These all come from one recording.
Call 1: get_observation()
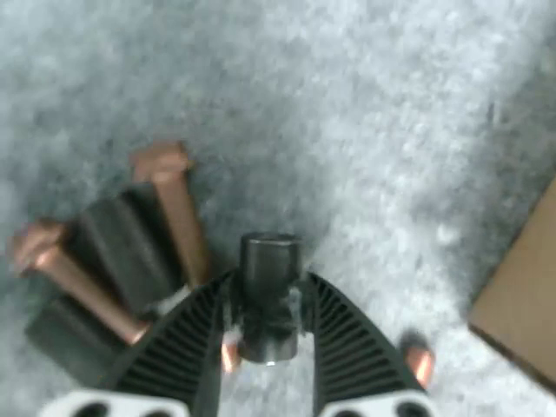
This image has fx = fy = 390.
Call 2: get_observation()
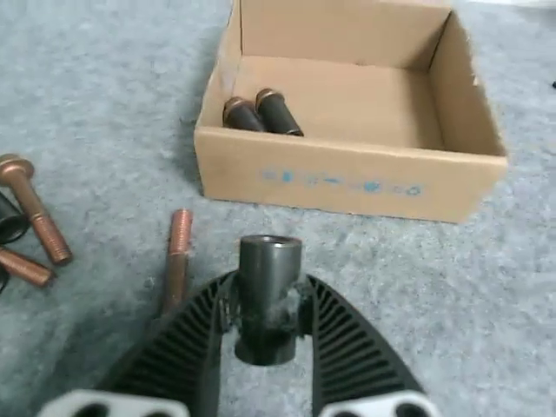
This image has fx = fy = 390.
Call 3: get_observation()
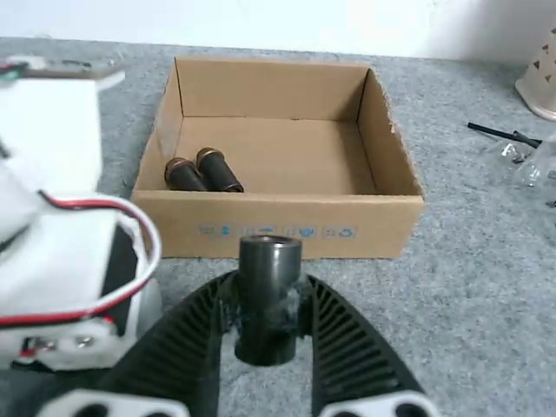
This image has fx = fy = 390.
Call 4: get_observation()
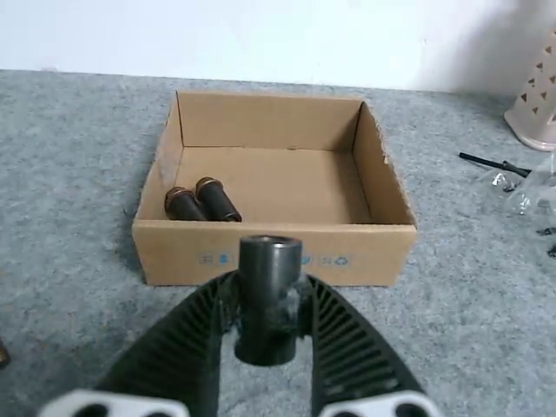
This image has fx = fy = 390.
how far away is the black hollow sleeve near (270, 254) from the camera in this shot 11.5 cm
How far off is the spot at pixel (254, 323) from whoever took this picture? 11.5 cm
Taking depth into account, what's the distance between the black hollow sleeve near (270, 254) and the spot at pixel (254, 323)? 2.1 cm
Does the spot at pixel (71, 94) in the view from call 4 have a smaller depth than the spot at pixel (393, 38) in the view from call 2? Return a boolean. false
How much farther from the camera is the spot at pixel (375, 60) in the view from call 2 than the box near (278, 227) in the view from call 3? 9.3 cm
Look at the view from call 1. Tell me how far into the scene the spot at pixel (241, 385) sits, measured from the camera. 12.7 cm
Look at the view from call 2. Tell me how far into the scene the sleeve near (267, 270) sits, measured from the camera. 11.0 cm
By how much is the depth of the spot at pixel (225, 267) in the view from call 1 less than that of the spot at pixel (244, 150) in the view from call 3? 17.7 cm
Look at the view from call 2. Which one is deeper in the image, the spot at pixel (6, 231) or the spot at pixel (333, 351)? the spot at pixel (6, 231)
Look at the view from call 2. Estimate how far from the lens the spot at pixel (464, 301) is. 19.8 cm
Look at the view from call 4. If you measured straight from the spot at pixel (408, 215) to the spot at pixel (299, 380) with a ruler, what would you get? 10.8 cm
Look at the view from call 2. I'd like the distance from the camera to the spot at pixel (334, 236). 21.5 cm
